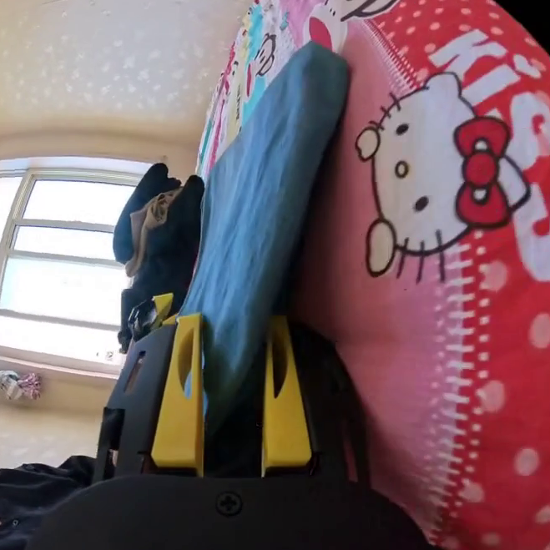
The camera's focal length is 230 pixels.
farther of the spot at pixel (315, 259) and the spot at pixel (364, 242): the spot at pixel (315, 259)
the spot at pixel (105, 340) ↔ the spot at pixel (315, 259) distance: 175.8 cm
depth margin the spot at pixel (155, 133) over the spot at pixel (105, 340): 27.3 cm
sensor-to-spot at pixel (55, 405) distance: 91.6 cm
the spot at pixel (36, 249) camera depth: 121.9 cm
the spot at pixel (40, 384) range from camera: 89.7 cm
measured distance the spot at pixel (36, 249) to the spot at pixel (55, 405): 123.7 cm
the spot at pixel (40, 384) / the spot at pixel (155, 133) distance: 209.0 cm
